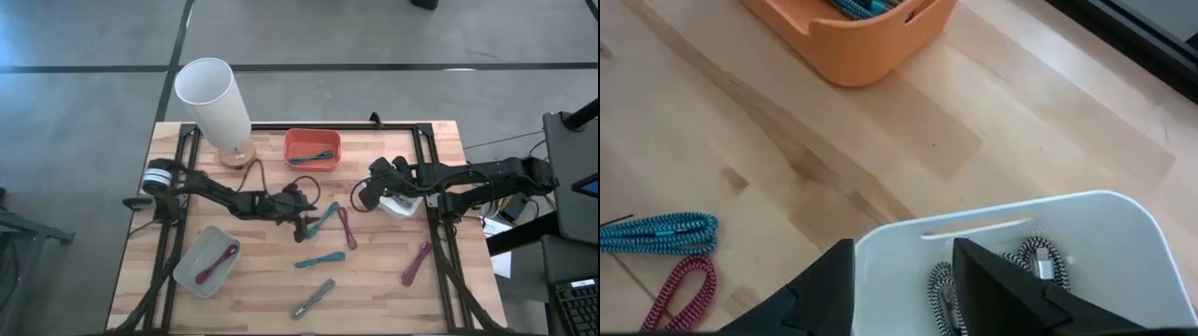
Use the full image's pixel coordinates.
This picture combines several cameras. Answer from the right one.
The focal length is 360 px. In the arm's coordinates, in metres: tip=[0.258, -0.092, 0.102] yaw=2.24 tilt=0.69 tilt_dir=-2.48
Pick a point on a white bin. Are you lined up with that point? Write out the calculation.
White bin: at (1100, 254)
Spot straight below the gripper: (895, 288)
Error right in the picture ≈ 0.103 m
Error up in the picture ≈ 0.013 m
Picture right, in the arm's axes = (cos(yaw), sin(yaw)) = (cos(2.24), sin(2.24)) = (-0.620, 0.784)
Picture up, in the arm's axes = (-sin(yaw), cos(yaw)) = (-0.784, -0.620)
Move = error right * picture right + error up * picture up = 0.103 * (-0.620, 0.784) + 0.013 * (-0.784, -0.620) = (-0.074, 0.073) m
Target = tip + move = (0.258, -0.092) + (-0.074, 0.073) = (0.184, -0.019) m
Length of the move = sqrt((-0.074)^2 + 0.073^2) = 0.104 m
Lined up (within 0.02 m)? 0.104 >= 0.02, so no
